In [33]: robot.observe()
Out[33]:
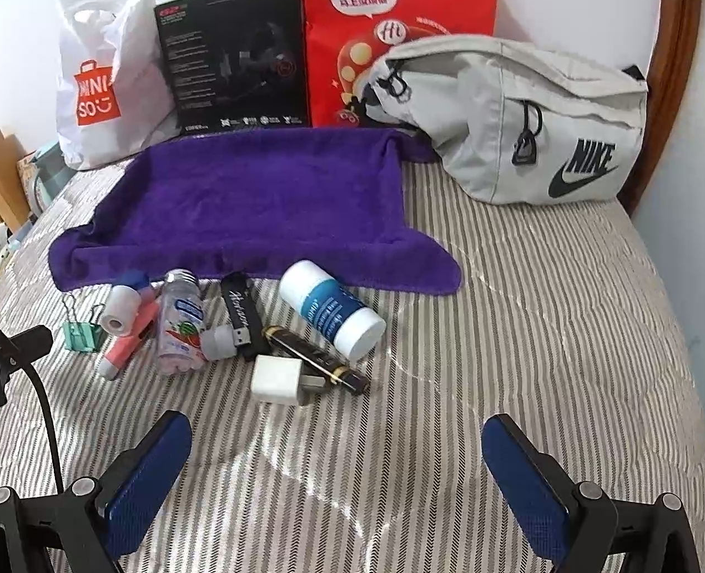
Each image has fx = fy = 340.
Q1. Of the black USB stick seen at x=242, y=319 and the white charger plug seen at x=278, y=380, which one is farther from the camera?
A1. black USB stick

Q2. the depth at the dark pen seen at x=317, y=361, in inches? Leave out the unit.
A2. 8

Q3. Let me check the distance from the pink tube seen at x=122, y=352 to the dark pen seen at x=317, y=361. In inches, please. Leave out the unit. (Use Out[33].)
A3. 6

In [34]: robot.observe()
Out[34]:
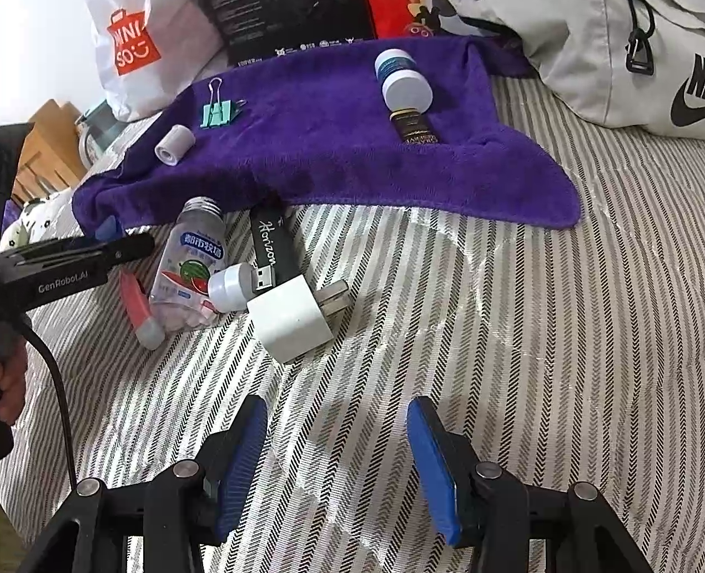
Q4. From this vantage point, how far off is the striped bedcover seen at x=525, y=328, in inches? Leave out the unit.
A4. 5

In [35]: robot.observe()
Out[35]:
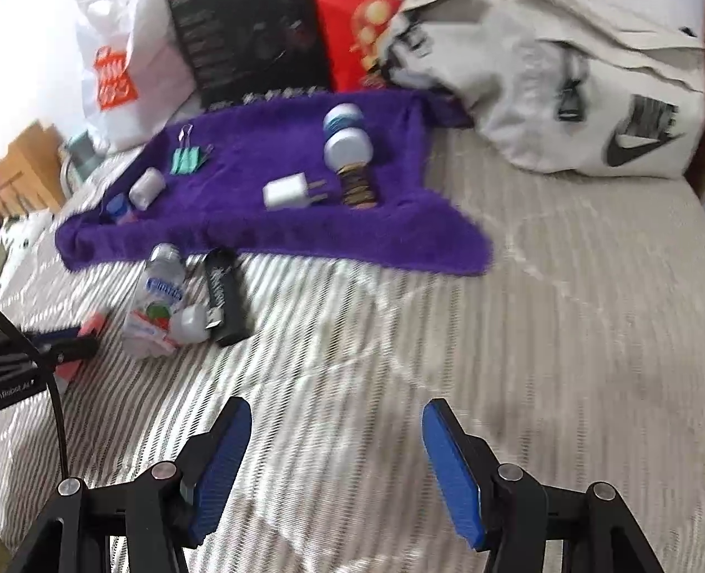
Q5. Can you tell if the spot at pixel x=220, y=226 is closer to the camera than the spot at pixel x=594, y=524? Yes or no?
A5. No.

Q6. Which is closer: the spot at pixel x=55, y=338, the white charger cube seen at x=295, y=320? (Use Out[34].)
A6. white charger cube seen at x=295, y=320

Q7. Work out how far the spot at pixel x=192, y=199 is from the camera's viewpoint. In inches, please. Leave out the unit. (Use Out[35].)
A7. 12

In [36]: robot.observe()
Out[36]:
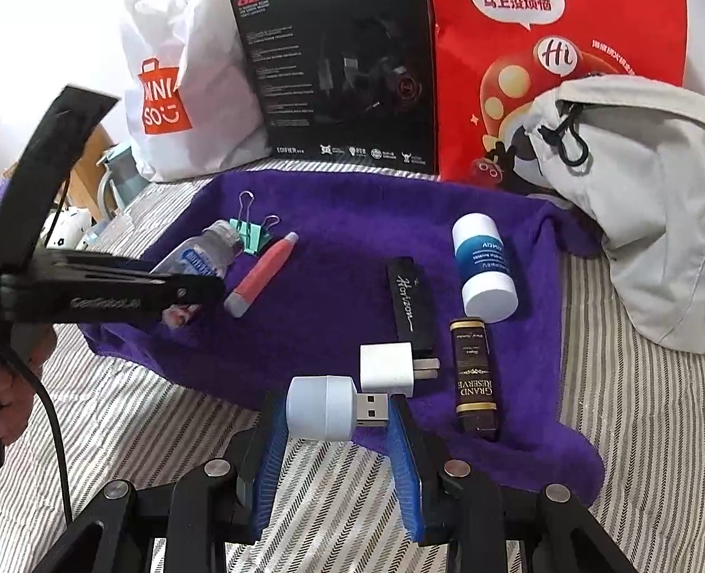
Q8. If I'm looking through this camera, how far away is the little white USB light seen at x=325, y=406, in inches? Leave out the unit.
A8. 4

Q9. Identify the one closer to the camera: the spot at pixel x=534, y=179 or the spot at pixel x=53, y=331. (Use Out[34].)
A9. spot at pixel x=534, y=179

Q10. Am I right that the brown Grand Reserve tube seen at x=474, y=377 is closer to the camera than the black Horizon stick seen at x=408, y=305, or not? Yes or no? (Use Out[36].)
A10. Yes.

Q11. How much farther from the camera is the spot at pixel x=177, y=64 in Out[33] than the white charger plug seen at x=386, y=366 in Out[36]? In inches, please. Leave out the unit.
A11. 8

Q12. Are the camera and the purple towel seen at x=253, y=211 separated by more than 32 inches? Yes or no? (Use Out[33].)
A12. No.

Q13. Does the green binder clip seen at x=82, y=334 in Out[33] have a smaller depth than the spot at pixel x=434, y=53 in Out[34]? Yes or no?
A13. Yes.

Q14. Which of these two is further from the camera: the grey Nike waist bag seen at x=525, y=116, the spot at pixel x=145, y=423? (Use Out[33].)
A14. grey Nike waist bag seen at x=525, y=116

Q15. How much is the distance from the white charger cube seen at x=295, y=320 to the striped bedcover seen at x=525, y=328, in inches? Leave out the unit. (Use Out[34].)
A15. 4

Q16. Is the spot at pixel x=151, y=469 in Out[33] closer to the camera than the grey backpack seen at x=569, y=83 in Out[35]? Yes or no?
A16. Yes.

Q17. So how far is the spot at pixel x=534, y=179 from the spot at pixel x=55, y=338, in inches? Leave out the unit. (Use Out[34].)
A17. 15

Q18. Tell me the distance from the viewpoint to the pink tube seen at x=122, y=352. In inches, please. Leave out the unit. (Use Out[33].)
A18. 9

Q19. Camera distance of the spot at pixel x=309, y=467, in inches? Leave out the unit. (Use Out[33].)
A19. 7

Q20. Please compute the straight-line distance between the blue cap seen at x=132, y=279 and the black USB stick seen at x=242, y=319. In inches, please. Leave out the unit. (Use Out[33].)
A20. 4

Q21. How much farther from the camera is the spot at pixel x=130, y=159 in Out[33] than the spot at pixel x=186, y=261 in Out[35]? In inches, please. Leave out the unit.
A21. 8

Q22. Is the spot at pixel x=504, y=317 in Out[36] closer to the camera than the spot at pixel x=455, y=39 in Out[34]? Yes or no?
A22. Yes.

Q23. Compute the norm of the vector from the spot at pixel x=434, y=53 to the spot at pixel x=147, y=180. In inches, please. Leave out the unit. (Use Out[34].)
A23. 11

